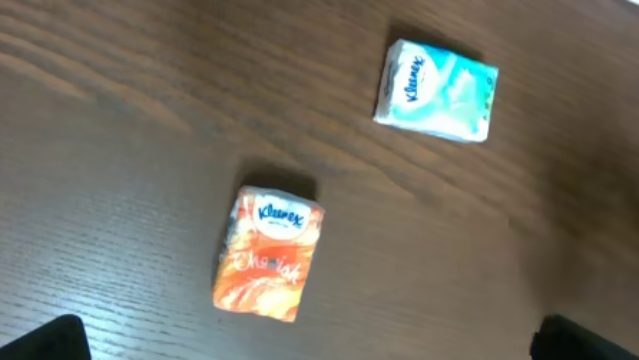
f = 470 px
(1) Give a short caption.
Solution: Two small Kleenex packs seen from above
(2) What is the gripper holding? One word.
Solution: Nothing
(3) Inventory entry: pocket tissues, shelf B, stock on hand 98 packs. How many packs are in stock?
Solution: There are 98 packs in stock.
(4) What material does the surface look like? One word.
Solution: Wood
(5) Quick one: depth of the spot at (562, 17)? [cm] Just the number.
Solution: 36.4
(6) How far back from the lens is the orange tissue pack at (267, 253)? [cm] Just the number.
Solution: 28.0
